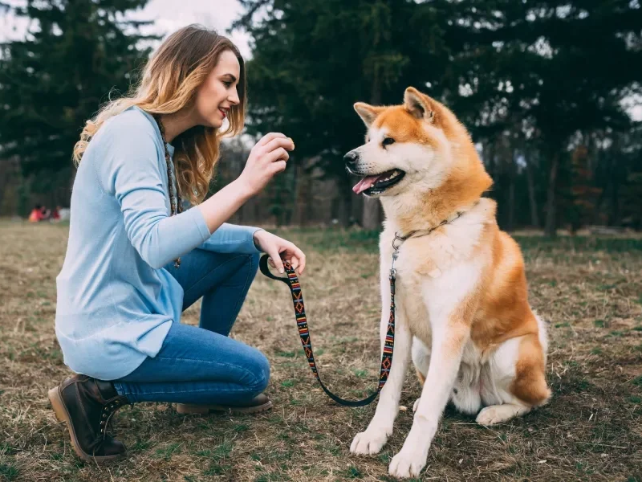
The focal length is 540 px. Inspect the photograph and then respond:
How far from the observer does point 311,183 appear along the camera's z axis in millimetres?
20430

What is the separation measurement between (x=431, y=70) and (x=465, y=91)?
29.1 inches

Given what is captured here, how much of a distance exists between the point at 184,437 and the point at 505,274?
5.13 feet

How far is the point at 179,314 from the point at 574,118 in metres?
11.0

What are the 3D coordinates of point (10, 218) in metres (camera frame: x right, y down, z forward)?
(-17.73, -1.30, 29.79)

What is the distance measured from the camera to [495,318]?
2.37m

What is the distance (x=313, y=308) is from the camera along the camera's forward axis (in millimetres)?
4846

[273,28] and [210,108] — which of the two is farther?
[273,28]

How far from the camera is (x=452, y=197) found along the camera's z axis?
2.39 m

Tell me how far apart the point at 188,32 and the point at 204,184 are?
2.38ft

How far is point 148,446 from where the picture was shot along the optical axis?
2200 mm

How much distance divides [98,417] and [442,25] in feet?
30.8

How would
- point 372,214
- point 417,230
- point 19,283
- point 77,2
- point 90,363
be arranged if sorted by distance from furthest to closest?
point 77,2 > point 372,214 > point 19,283 > point 417,230 > point 90,363

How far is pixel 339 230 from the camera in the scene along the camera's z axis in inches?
532

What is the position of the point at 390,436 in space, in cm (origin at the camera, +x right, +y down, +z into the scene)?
(29, 82, 229)

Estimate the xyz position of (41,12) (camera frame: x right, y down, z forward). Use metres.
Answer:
(-9.29, -7.59, 17.41)

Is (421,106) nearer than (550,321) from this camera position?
Yes

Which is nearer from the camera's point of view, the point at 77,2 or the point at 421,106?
the point at 421,106

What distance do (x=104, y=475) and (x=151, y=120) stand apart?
4.48 ft

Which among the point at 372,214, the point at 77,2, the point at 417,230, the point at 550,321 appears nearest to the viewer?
the point at 417,230

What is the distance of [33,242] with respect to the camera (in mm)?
10865

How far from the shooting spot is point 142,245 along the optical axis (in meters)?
1.80

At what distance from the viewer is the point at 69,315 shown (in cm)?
199
